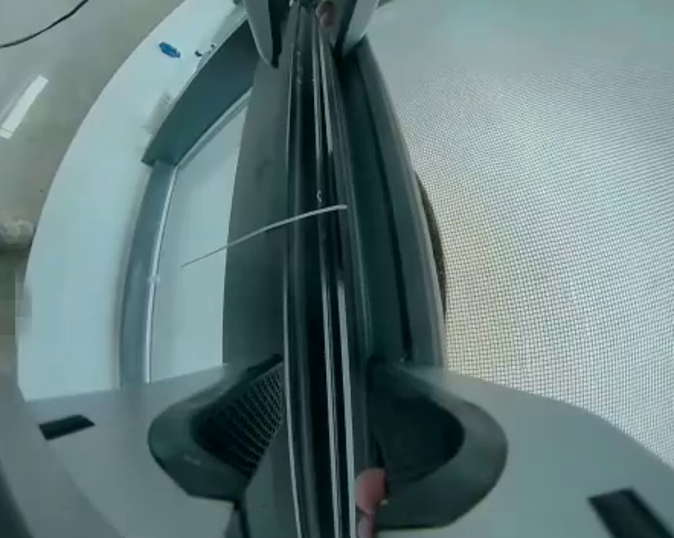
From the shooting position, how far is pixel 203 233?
47.9 cm

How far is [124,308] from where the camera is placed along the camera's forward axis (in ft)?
1.65

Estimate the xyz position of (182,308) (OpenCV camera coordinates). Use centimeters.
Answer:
(-37.2, 10.3, 48.8)

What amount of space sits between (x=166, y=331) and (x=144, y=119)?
2.516ft

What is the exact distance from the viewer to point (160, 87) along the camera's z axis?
2.034 feet

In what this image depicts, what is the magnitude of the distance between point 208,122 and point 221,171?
0.19 m

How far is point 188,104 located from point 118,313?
2.019ft

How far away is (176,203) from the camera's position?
0.59m

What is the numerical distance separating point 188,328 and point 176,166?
568 millimetres

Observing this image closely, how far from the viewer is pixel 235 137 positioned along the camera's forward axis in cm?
47.2

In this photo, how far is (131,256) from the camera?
1.751 ft

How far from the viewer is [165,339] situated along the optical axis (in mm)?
519

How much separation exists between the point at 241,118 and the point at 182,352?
1.945 ft

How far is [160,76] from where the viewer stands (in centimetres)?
61.6

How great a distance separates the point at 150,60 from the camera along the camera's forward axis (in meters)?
0.57

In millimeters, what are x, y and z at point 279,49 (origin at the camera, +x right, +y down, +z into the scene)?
(-45, -178, 135)

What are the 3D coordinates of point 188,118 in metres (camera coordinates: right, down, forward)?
(-0.410, -0.410, 0.479)
